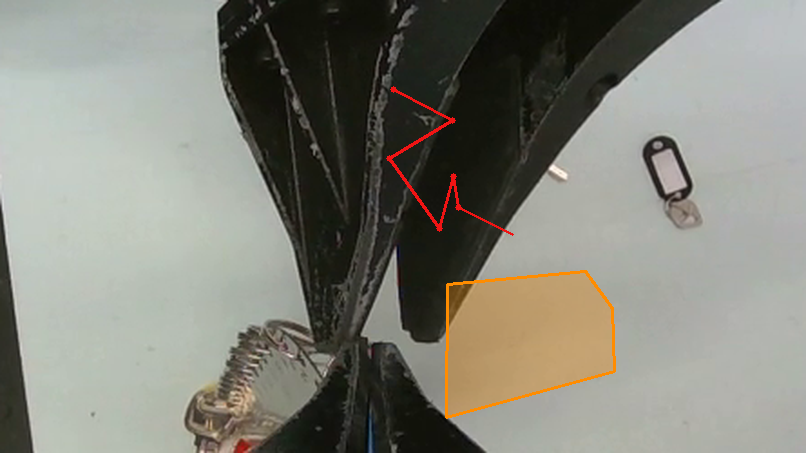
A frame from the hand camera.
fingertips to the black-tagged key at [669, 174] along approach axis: 27 centimetres
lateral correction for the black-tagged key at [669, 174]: right: 20 centimetres
